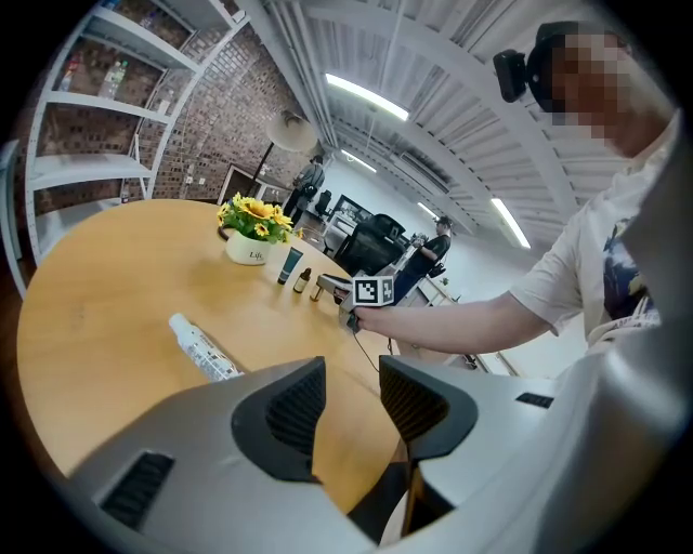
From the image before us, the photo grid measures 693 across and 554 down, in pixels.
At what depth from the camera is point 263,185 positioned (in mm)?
2190

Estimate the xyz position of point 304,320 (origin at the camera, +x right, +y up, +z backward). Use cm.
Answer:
(-11.4, -12.1, -38.8)

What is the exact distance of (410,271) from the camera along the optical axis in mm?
2337

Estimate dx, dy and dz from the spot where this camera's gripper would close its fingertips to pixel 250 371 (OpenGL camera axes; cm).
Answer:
(-16.7, -10.5, -10.2)

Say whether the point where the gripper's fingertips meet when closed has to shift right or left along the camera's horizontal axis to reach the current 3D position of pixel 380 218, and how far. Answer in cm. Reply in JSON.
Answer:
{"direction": "right", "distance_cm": 22.9}

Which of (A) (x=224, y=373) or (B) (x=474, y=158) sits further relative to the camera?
(B) (x=474, y=158)

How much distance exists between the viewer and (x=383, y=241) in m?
1.280

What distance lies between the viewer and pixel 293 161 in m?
3.886

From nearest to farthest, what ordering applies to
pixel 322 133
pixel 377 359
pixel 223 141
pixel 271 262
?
pixel 377 359 < pixel 271 262 < pixel 223 141 < pixel 322 133

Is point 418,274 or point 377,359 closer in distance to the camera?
point 377,359

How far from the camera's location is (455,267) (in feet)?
14.790

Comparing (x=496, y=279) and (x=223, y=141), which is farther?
(x=496, y=279)

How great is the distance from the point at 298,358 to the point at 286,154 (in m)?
4.549

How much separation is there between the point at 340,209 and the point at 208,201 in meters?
3.851

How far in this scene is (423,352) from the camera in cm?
221.5

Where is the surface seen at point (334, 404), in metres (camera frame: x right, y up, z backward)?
(-0.030, -0.236, -0.243)

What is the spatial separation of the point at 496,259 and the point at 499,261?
125 mm

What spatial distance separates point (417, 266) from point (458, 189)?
273.4cm

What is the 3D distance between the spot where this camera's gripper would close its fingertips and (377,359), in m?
0.360

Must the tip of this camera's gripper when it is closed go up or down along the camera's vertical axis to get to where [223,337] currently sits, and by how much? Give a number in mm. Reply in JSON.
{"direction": "down", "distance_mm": 58}

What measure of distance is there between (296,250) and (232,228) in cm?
31.9

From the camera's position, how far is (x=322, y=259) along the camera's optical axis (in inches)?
31.76

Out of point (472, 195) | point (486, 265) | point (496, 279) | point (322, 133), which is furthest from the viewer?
point (322, 133)

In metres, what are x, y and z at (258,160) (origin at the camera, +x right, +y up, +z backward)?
(-1.820, 2.200, -2.594)

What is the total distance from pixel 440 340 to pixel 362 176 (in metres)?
5.576

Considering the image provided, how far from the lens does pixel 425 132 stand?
85.51 inches

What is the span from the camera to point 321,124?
3.478 metres
